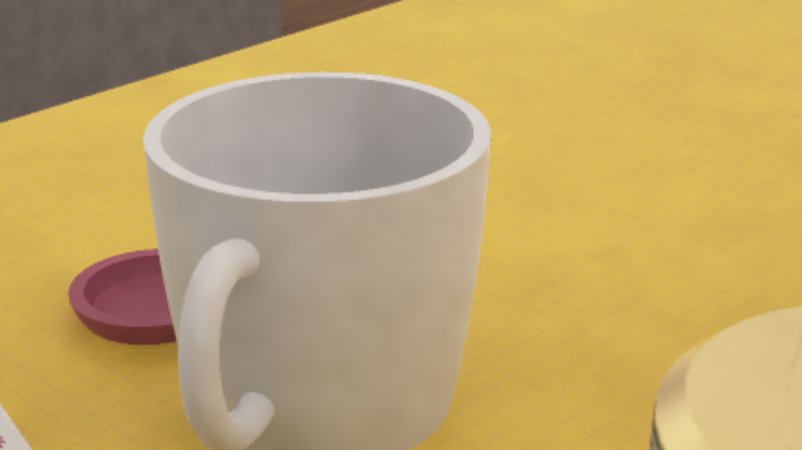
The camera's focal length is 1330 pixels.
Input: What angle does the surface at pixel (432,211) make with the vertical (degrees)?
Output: 1
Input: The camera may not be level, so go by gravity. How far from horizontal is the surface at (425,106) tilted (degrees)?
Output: 89
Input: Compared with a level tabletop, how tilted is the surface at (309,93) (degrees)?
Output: 89
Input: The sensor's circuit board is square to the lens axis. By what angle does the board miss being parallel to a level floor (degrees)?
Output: 64
